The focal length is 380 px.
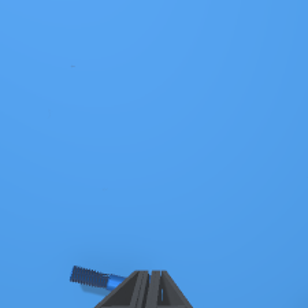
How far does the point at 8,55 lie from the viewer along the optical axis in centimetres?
22.1

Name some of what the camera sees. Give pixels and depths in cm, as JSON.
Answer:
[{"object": "bolt", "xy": [96, 278], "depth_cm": 21.8}]

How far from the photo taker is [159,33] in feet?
0.71

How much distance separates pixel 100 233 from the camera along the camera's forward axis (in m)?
0.23

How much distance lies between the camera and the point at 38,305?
9.24 inches

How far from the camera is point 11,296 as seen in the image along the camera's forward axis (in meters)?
0.23
